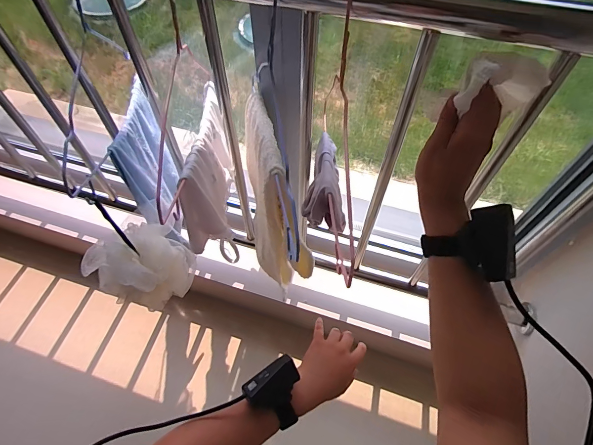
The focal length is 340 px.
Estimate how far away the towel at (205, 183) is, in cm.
54.8
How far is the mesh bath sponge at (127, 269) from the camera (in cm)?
56.0
